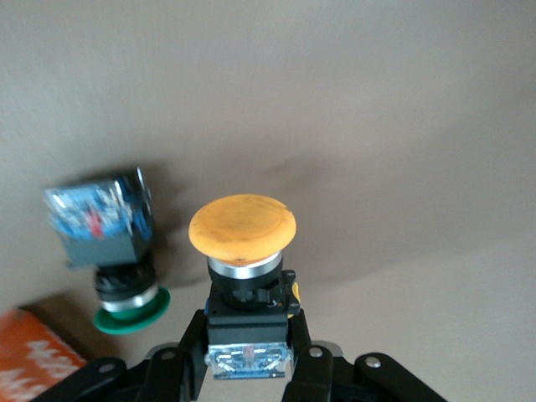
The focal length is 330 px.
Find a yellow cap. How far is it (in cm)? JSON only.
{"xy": [240, 229], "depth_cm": 11.2}
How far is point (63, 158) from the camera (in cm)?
16.2
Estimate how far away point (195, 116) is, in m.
0.16
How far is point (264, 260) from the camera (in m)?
0.11
